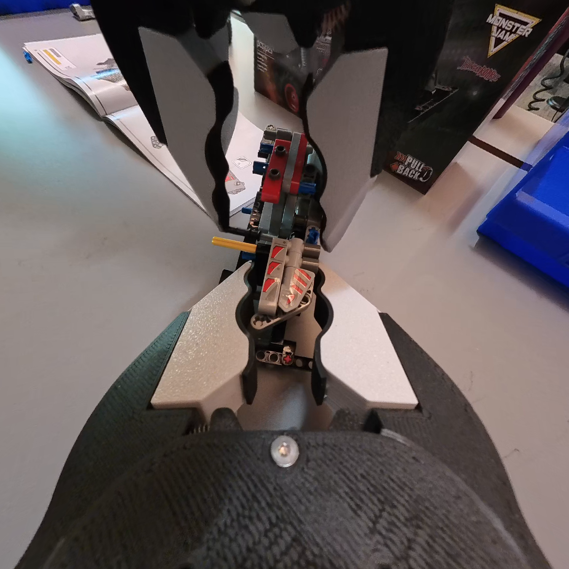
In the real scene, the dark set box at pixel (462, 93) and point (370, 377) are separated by 244 millimeters, point to point.
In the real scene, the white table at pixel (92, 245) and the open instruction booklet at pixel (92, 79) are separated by 204 millimeters, point to point.
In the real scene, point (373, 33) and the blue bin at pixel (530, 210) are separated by 207 millimeters, point to point.
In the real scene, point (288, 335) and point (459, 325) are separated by 136 millimeters, point to point.
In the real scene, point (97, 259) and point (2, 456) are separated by 122 millimeters, point to point.
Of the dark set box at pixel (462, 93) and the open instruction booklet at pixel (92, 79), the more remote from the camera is the open instruction booklet.
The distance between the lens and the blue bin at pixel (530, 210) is 187 millimeters.
